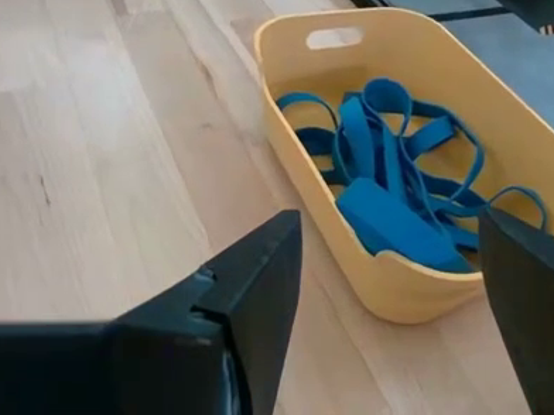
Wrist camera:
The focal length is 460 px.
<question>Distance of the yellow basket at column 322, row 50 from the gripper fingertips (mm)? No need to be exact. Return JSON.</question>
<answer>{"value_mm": 241}</answer>
